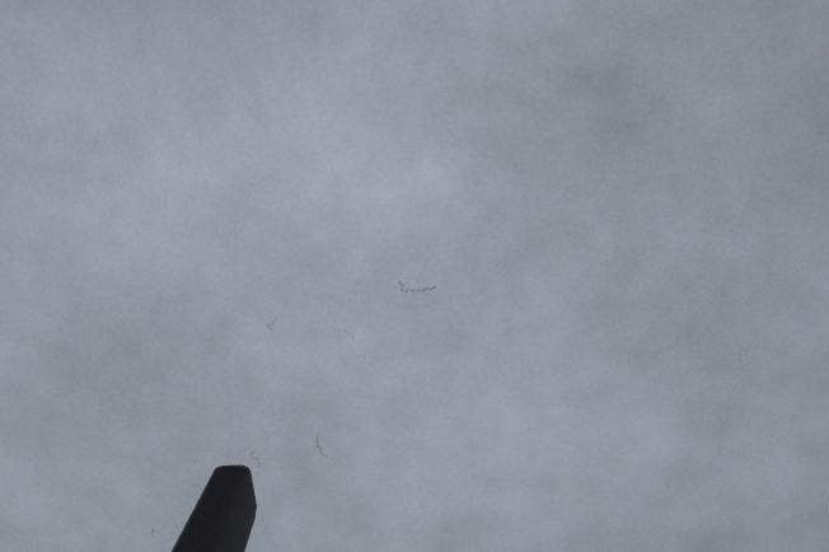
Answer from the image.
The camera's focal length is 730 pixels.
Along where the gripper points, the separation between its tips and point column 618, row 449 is 7.7 centimeters.
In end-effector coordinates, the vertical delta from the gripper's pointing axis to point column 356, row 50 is 5.3 centimeters up.
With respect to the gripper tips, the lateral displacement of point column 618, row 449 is 3.1 centimeters to the right.
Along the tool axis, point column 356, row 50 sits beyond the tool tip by 7.5 centimeters.
